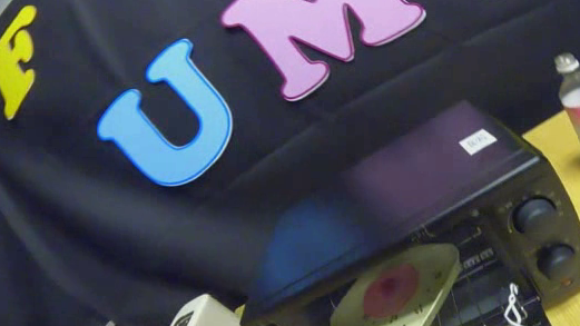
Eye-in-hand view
Question: If I'm looking through this camera, how far away is the spot at [484, 292]? [millimeters]
Answer: 319

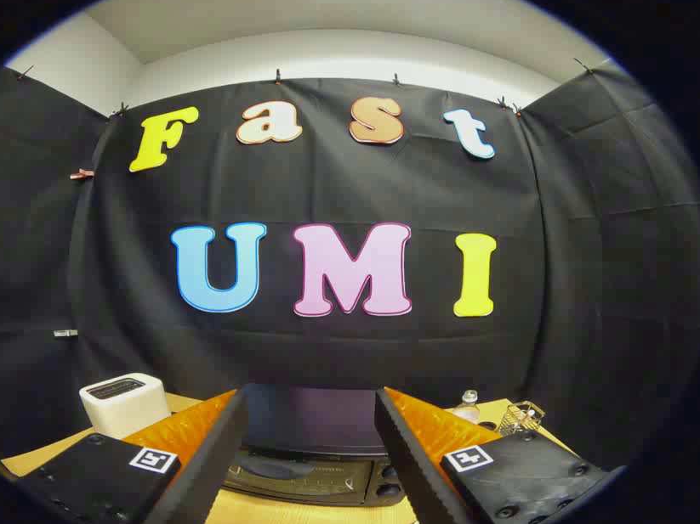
Question: If I'm looking through this camera, how far away is the white pop-up toaster near [126, 402]? [millimeters]
Answer: 356

